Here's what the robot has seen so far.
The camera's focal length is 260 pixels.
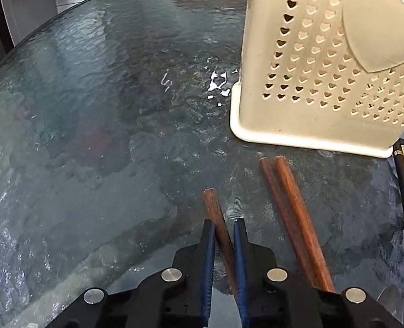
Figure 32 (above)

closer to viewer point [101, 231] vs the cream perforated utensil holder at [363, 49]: cream perforated utensil holder at [363, 49]
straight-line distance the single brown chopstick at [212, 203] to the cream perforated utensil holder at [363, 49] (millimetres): 116
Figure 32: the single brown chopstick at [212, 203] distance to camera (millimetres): 141
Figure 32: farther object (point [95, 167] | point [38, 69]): point [38, 69]
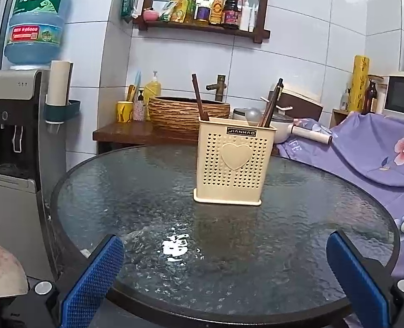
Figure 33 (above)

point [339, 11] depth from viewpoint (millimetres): 1263
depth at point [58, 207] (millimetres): 398
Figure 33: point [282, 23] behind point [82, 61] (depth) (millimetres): 326
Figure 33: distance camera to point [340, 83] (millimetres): 1412
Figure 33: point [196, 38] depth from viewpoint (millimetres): 1332
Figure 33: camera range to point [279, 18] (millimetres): 1295
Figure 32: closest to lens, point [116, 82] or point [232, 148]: point [232, 148]
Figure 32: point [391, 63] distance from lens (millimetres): 98
